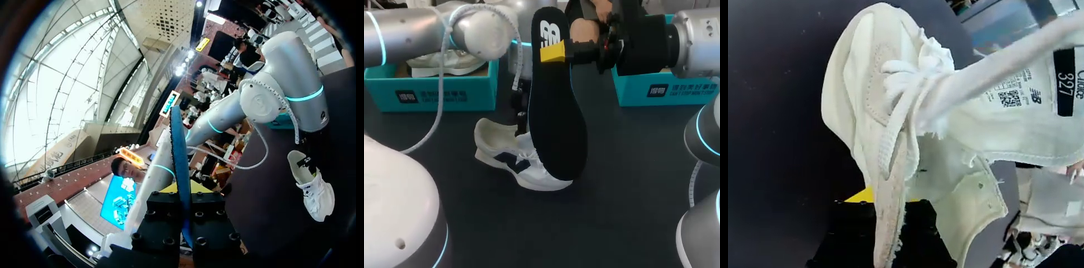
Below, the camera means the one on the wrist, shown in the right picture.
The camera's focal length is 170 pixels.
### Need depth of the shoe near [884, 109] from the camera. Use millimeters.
Approx. 83 mm

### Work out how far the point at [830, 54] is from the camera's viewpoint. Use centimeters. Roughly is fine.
Approx. 18 cm

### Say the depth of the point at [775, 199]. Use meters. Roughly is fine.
Approx. 0.14 m

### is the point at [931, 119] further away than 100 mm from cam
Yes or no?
No

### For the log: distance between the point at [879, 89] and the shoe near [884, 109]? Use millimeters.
Approx. 13 mm

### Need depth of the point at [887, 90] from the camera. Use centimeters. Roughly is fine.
Approx. 8 cm

